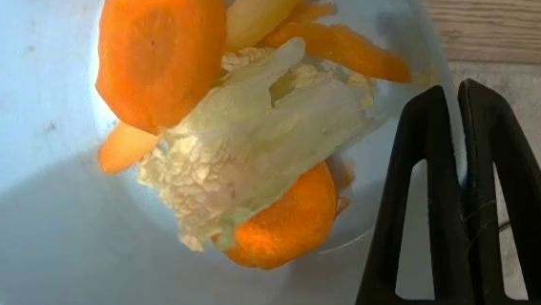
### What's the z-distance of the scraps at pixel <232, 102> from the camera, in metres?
Its depth is about 0.140 metres.

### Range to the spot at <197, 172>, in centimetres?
Around 14.7 centimetres.

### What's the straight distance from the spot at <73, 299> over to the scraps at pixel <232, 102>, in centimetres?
Close to 6.0 centimetres.

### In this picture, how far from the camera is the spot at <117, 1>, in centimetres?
Around 15.4 centimetres.

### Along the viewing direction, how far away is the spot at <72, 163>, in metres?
Estimated at 0.169 metres.

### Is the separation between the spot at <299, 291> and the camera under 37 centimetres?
Yes.

